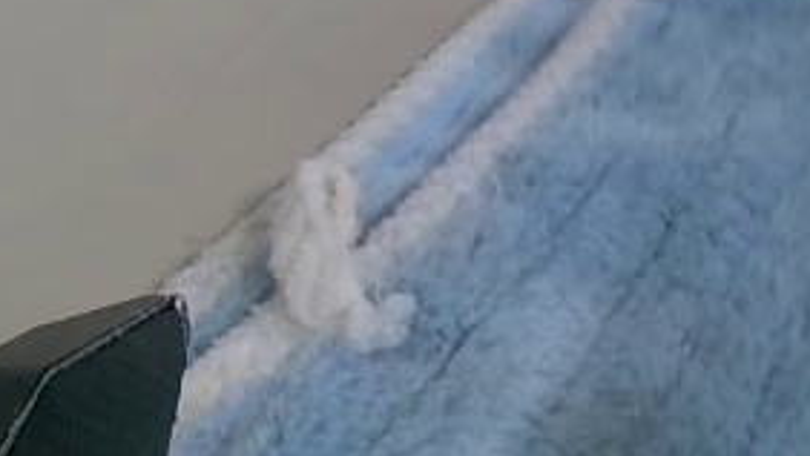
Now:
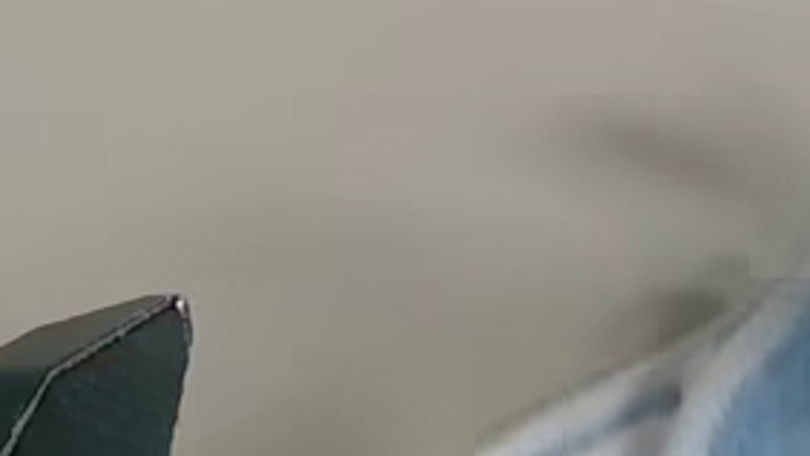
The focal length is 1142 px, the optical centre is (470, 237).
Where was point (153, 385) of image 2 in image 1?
on the gripper
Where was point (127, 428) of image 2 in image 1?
on the gripper
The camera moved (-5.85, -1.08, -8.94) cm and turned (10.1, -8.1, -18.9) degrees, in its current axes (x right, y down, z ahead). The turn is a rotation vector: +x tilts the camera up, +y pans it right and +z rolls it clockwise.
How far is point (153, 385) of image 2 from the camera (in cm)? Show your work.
In image 1: it moves with the camera, so can't triangulate
Estimated depth ≈ 9.5 cm
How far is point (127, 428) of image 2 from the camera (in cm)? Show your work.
In image 1: it moves with the camera, so can't triangulate
Estimated depth ≈ 8.9 cm
